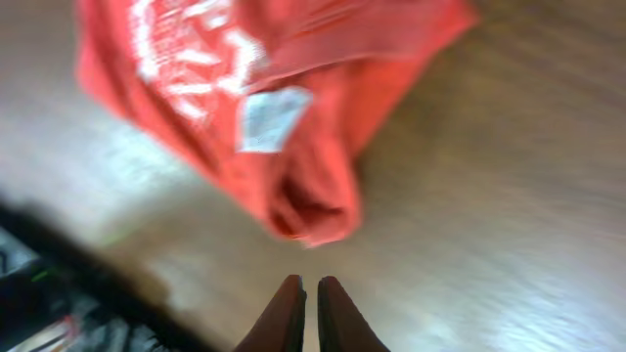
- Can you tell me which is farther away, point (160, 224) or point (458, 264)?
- point (160, 224)
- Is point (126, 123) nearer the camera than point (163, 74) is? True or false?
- false
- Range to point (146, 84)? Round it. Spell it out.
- nine inches
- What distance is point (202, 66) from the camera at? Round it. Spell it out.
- seven inches
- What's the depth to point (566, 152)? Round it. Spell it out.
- seven inches
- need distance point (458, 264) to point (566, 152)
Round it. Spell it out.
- four inches
